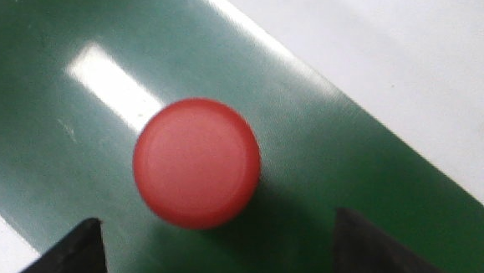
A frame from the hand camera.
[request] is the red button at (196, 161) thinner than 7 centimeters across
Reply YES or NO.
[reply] YES
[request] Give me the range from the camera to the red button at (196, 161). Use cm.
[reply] 11.5 centimeters
